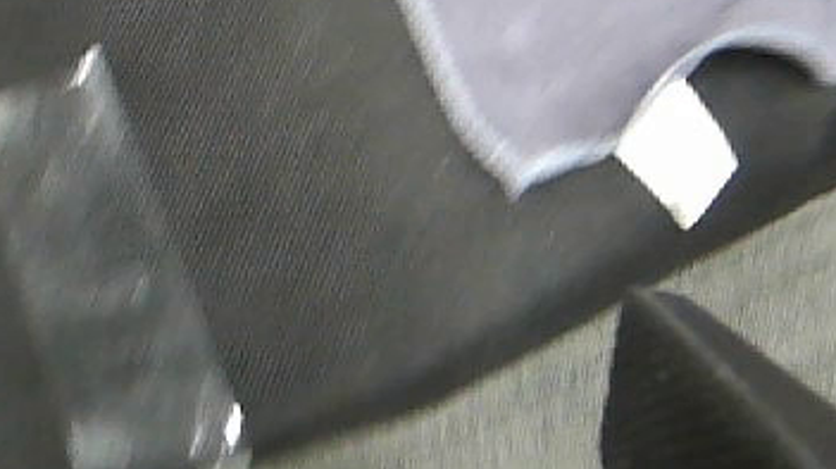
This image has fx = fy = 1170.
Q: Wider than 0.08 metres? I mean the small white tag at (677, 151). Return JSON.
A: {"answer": false}
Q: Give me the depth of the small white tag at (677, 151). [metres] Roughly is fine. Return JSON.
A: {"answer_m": 0.37}
